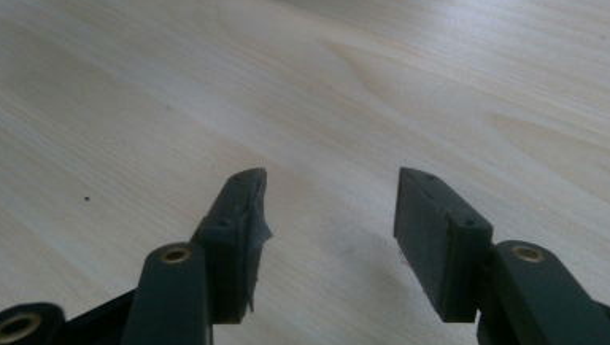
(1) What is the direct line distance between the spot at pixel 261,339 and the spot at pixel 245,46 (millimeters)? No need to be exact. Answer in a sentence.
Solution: The actual distance between the spot at pixel 261,339 and the spot at pixel 245,46 is close to 140 mm.
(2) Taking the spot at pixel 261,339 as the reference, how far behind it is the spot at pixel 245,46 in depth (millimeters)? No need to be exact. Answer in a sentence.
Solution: The depth of the spot at pixel 245,46 exceeds that of the spot at pixel 261,339 by 56 mm.
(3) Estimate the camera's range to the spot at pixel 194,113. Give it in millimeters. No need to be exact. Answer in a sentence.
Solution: The range from the camera to the spot at pixel 194,113 is 168 mm.
